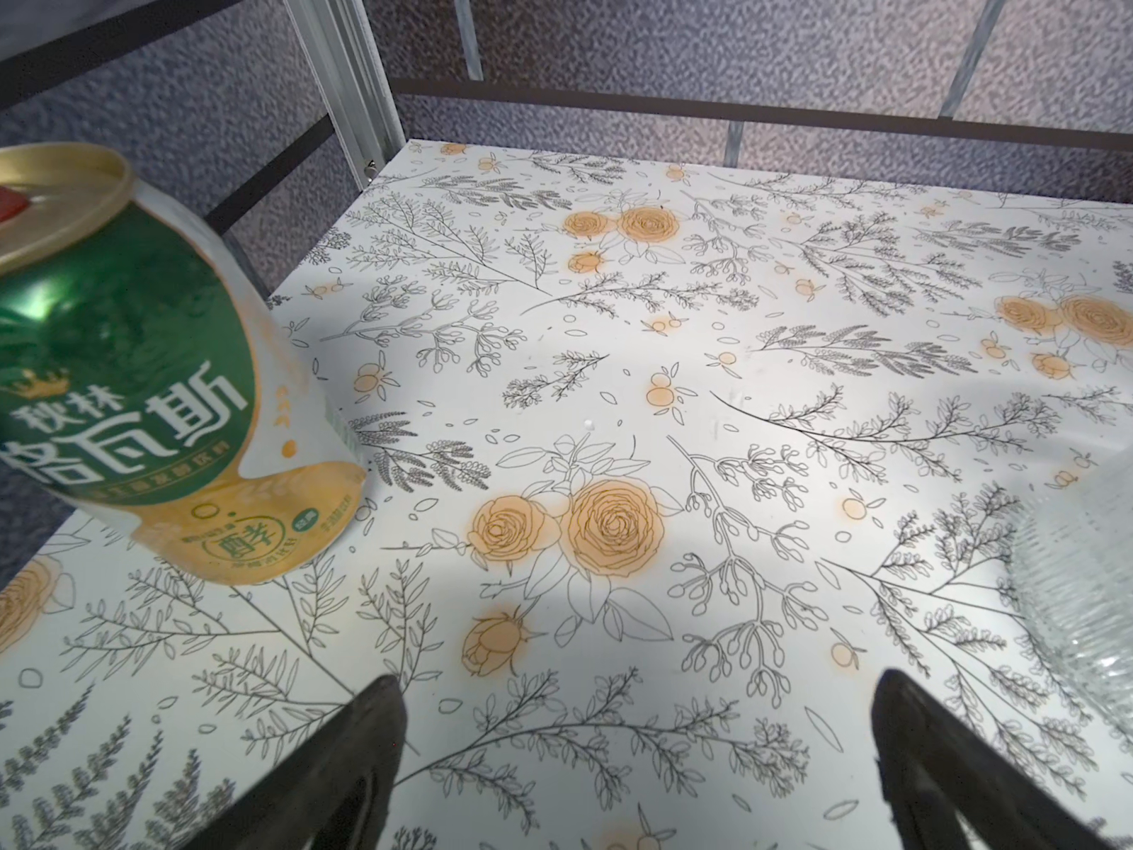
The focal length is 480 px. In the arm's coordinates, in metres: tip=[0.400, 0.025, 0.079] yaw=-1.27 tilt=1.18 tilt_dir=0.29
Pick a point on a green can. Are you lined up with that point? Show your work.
Green can: pixel (130, 367)
Where the gripper would land, going straight down: (629, 748)
Gap right in the image ≈ -0.108 m
Gap up in the image ≈ 0.051 m
Image right, in the arm's axes = (cos(yaw), sin(yaw)) = (cos(-1.27), sin(-1.27)) = (0.296, -0.955)
Image up, in the arm's axes = (-sin(yaw), cos(yaw)) = (0.955, 0.296)
Move = gap right × image right + gap up × image up = -0.108 × (0.296, -0.955) + 0.051 × (0.955, 0.296) = (0.017, 0.118) m
Target = tip + move = (0.400, 0.025) + (0.017, 0.118) = (0.417, 0.143) m
Distance to move = √(0.017² + 0.118²) = 0.119 m
Lined up (within 0.02 m)? 0.119 ≥ 0.02, so no
